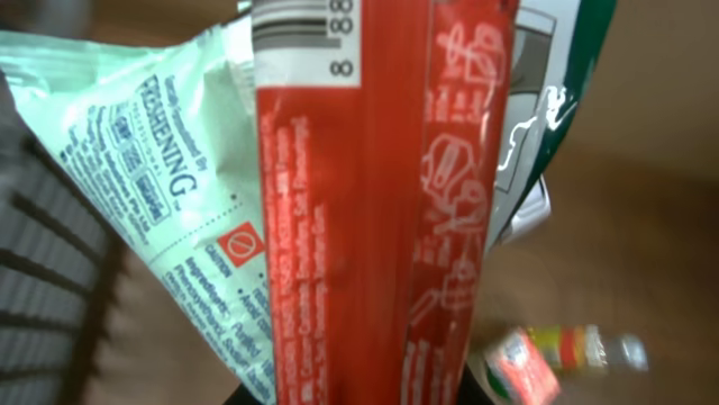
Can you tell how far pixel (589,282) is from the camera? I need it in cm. It's roughly 61 cm from the lens.
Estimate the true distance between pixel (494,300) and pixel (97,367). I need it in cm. The distance is about 52 cm.
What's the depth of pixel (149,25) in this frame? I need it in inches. I'd say 22 in.
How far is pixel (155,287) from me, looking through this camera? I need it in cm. Depth: 44 cm.
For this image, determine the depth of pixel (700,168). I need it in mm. About 737 mm from the camera.
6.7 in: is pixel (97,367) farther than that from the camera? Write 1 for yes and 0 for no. 1
